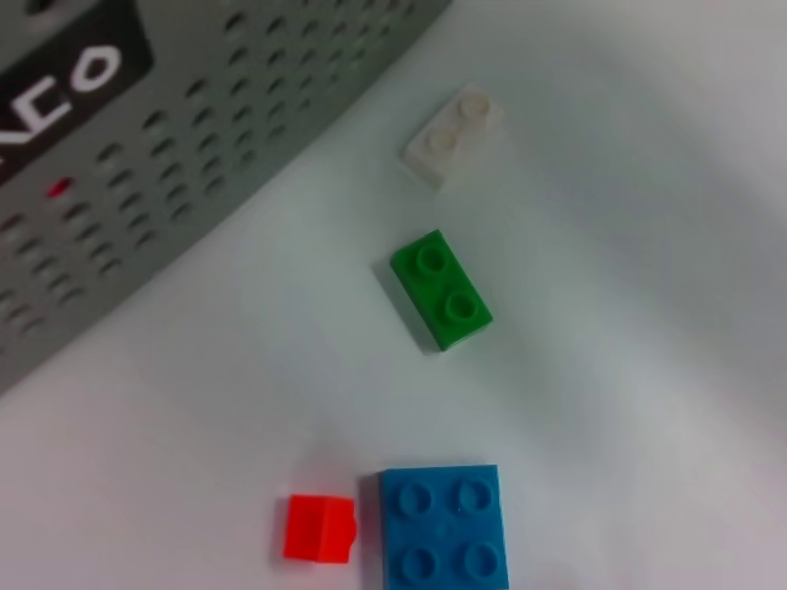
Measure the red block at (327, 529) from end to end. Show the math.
Physical span ≈ 1.8 cm
Endpoints: (286, 525), (356, 532)
Span in pixels = √((356 − 286)² + (532 − 525)²) = 70 px
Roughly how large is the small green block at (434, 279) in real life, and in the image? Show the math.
Physical span ≈ 3.1 cm
Endpoints: (413, 243), (468, 336)
Span in pixels = √((468 − 413)² + (336 − 243)²) = 108 px
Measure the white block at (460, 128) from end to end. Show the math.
Physical span ≈ 3.2 cm
Endpoints: (417, 173), (490, 98)
Span in pixels = √((490 − 417)² + (173 − 98)²) = 105 px
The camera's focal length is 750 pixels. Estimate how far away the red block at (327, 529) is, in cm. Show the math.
Distance = focal length × physical span ÷ span in pixels = 750 × 1.8 ÷ 70 = 19.3 cm
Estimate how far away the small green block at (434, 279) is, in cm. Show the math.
Distance = focal length × physical span ÷ span in pixels = 750 × 3.1 ÷ 108 = 21.5 cm
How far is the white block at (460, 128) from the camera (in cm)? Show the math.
Distance = focal length × physical span ÷ span in pixels = 750 × 3.2 ÷ 105 = 22.9 cm
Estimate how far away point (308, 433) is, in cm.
20.4
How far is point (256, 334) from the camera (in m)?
0.209
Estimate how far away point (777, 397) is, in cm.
22.6
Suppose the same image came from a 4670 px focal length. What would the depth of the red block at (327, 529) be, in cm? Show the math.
Distance = focal length × physical span ÷ span in pixels = 4670 × 1.8 ÷ 70 = 120.1 cm
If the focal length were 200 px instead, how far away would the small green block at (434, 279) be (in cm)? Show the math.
Distance = focal length × physical span ÷ span in pixels = 200 × 3.1 ÷ 108 = 5.7 cm
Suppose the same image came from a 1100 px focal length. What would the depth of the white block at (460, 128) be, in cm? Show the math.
Distance = focal length × physical span ÷ span in pixels = 1100 × 3.2 ÷ 105 = 33.5 cm
